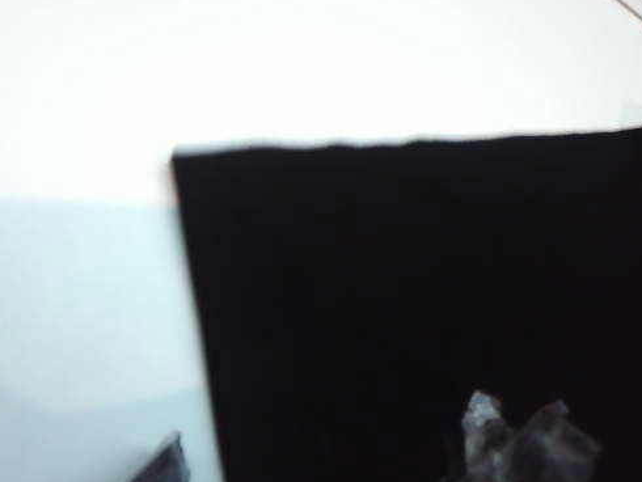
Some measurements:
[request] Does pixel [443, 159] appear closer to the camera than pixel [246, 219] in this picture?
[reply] no
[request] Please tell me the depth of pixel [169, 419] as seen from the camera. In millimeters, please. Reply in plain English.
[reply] Pixel [169, 419] lies at roughly 111mm from the camera.
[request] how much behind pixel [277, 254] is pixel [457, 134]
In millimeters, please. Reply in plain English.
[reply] The distance from the camera to pixel [457, 134] exceeds that to pixel [277, 254] by 33mm.
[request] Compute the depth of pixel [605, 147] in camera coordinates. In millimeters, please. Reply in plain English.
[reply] In this image, the depth of pixel [605, 147] is roughly 190mm.
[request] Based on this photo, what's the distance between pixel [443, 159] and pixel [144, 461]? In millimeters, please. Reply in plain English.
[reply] The estimated distance from pixel [144, 461] to pixel [443, 159] is 100mm.
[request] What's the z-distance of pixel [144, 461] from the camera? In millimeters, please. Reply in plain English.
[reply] The distance between the lens and pixel [144, 461] is 108mm.
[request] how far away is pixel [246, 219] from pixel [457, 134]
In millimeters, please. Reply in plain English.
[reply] From pixel [457, 134] to pixel [246, 219] it is 68mm.
